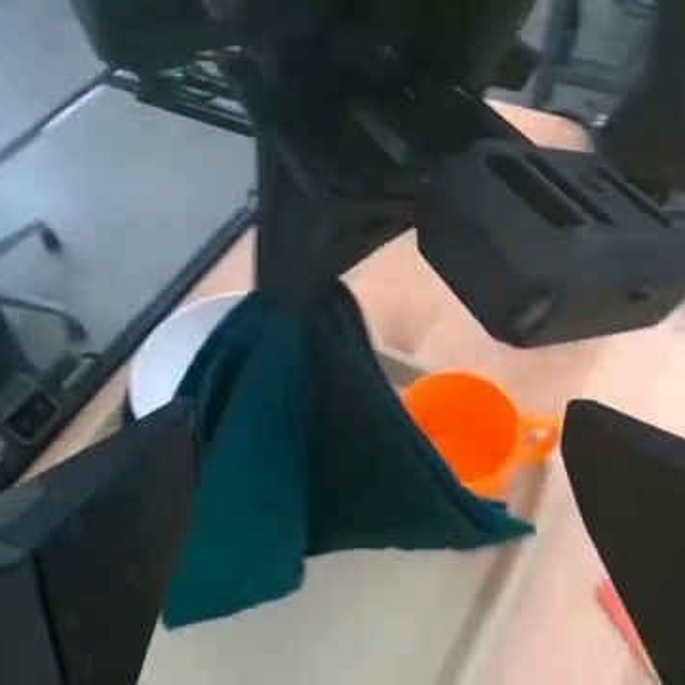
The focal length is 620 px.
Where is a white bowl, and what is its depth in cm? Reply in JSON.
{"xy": [164, 354], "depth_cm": 50.8}
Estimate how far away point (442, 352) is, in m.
0.574
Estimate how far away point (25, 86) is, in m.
2.736
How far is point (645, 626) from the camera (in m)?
0.085
